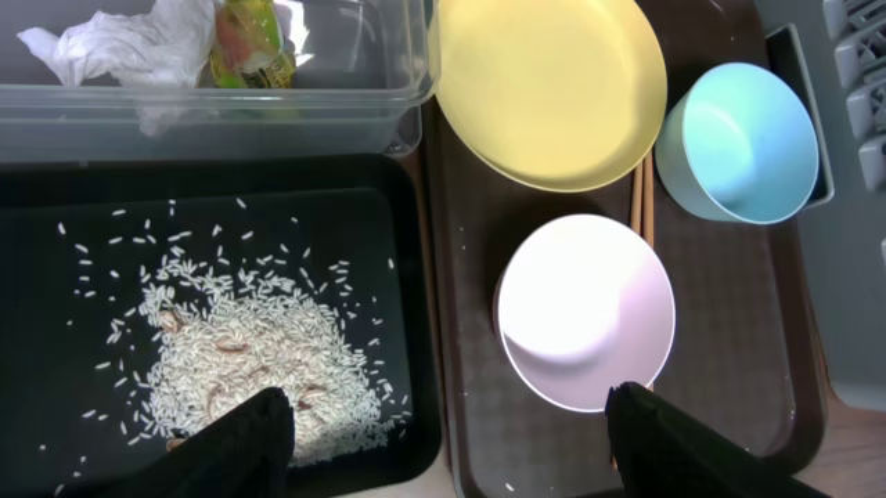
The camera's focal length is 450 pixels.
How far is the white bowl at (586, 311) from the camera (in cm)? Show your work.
Physical size: about 12.1 cm
Opposite edges: (507, 353), (663, 268)
Apparent size = sqrt((663 - 507)^2 + (353 - 268)^2) = 178 px
Distance from the camera = focal length * physical size / apparent size = 450 * 12.1 / 178 = 30.6 cm
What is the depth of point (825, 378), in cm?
36.5
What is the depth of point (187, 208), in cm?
27.4
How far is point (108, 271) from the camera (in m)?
0.260
